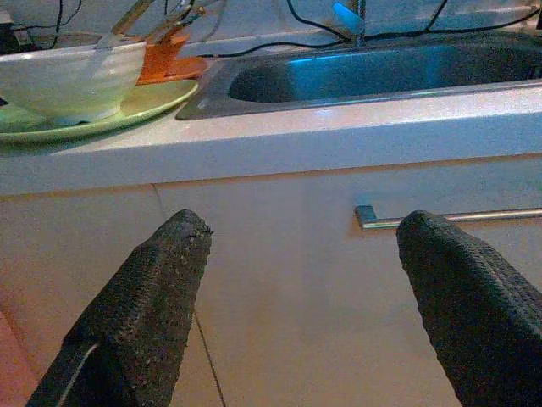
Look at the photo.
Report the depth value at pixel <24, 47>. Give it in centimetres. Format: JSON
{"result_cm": 68.9}
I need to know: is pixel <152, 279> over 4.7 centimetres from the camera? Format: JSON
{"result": true}
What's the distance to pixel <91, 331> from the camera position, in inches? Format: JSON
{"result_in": 2.3}
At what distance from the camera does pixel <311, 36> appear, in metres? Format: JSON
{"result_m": 0.719}
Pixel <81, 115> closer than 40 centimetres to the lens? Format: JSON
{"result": true}
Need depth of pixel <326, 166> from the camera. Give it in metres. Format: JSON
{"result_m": 0.290}
